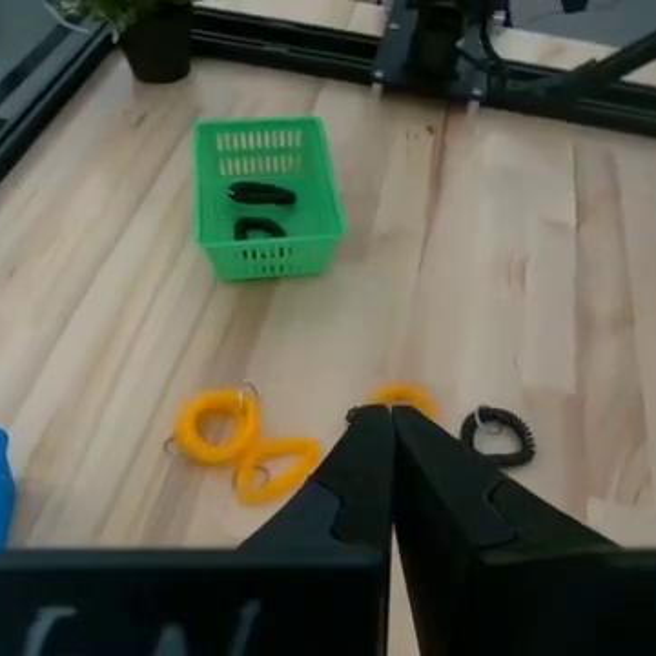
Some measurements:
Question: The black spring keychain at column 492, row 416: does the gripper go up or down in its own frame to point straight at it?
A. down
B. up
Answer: A. down

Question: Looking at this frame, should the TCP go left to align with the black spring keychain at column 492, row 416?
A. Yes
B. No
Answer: B. No

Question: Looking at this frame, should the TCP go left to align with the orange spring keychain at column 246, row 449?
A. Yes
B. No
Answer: A. Yes

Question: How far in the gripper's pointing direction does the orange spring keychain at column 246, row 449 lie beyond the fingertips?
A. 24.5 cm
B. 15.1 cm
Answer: A. 24.5 cm

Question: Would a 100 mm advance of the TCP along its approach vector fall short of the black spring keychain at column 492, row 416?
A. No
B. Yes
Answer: B. Yes

